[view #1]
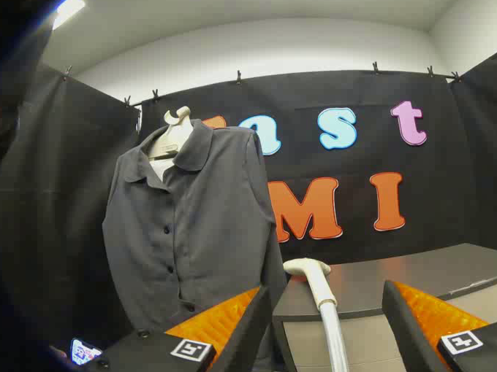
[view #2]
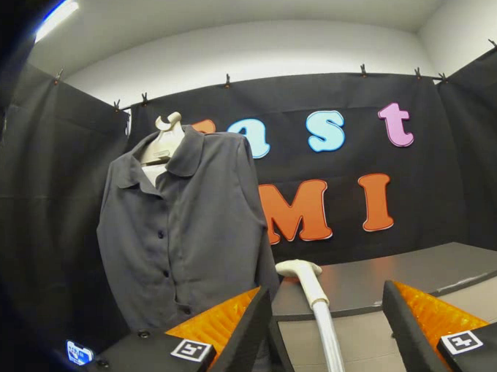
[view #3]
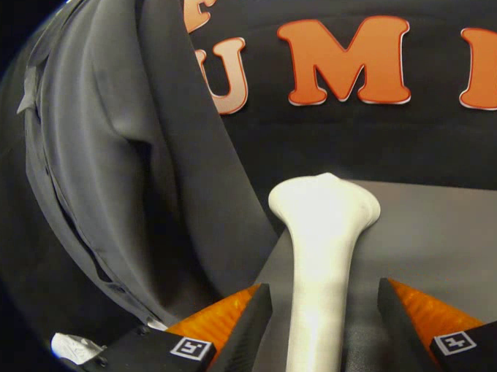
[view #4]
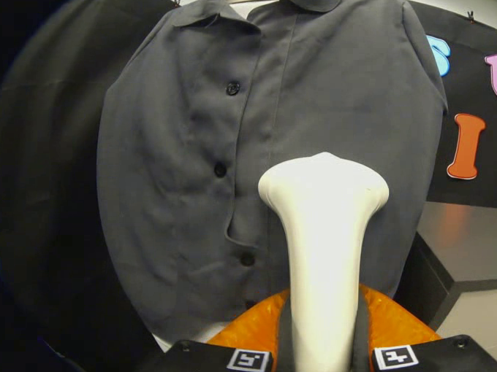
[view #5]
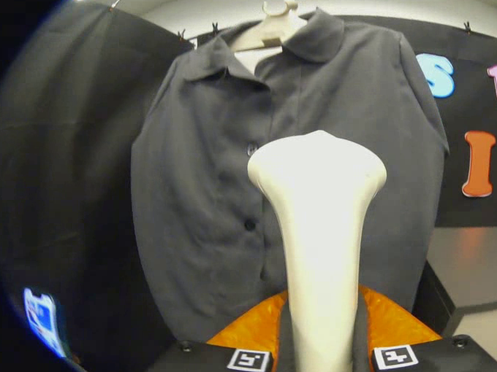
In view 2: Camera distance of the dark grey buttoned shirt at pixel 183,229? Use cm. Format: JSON {"estimate_cm": 51.4}
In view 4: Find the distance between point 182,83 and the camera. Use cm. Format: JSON {"estimate_cm": 26.9}
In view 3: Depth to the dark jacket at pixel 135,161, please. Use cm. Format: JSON {"estimate_cm": 13.6}
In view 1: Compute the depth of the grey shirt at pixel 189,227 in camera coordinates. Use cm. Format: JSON {"estimate_cm": 50.8}
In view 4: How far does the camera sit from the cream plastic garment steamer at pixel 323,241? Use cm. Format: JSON {"estimate_cm": 12.1}
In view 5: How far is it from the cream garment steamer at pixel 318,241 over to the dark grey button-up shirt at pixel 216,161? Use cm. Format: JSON {"estimate_cm": 21.6}
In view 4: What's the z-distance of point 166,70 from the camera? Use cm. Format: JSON {"estimate_cm": 27.7}
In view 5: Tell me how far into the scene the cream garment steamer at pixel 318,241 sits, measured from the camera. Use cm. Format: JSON {"estimate_cm": 11.6}
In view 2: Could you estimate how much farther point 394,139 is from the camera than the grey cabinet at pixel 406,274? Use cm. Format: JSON {"estimate_cm": 66.6}
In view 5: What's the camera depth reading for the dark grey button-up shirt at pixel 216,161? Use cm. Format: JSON {"estimate_cm": 30.6}
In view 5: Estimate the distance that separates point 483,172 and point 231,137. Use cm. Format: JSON {"estimate_cm": 104.3}
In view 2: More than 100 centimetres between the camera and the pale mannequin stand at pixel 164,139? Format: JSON {"estimate": false}
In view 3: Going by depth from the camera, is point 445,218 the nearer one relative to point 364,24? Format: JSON {"estimate": true}
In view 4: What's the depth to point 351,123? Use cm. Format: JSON {"estimate_cm": 22.1}
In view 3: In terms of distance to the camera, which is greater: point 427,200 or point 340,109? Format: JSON {"estimate": "point 340,109"}
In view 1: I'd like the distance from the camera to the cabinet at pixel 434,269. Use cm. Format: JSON {"estimate_cm": 40.2}
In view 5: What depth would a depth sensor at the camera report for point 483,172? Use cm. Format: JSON {"estimate_cm": 64.4}
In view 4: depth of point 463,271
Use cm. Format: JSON {"estimate_cm": 14.0}
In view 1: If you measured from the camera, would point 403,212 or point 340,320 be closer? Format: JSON {"estimate": "point 340,320"}
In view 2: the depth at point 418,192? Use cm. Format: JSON {"estimate_cm": 102.5}
